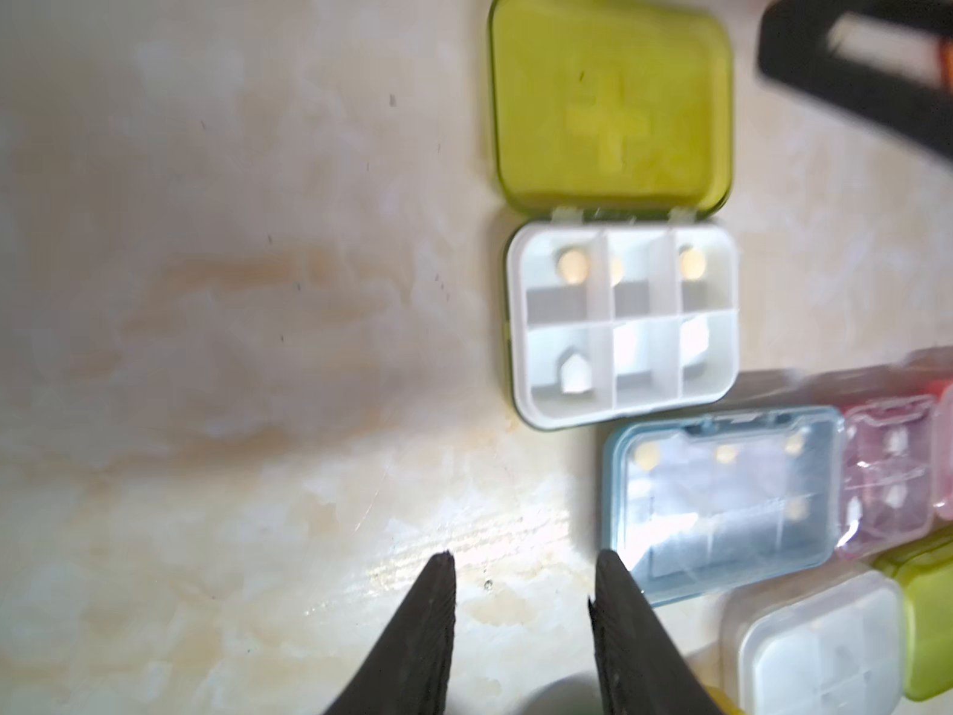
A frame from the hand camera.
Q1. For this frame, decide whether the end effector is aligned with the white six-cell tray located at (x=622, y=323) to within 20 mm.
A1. no

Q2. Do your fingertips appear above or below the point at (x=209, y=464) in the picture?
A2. below

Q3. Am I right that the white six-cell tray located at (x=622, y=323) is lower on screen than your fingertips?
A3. no

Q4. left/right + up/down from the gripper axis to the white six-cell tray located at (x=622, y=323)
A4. 4.2 cm right, 2.6 cm up

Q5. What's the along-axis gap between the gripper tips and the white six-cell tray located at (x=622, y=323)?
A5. 8.5 cm

